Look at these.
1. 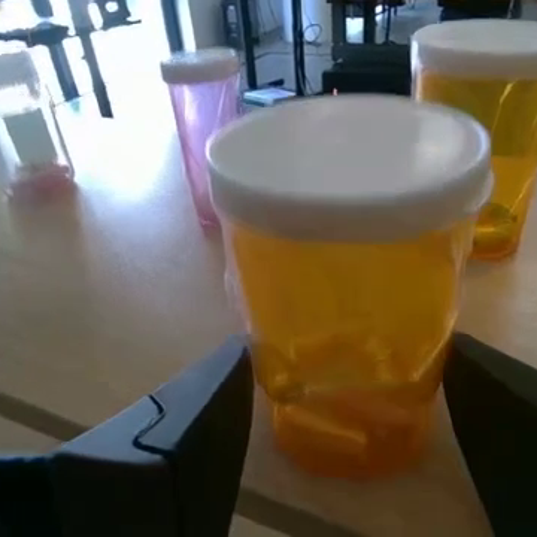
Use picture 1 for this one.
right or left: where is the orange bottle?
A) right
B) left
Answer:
A
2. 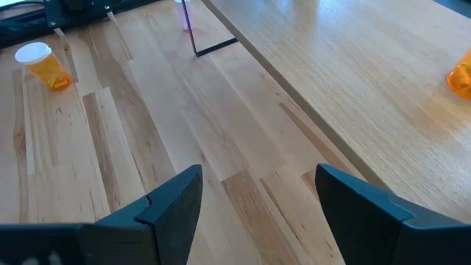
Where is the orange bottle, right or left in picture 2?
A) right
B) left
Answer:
B
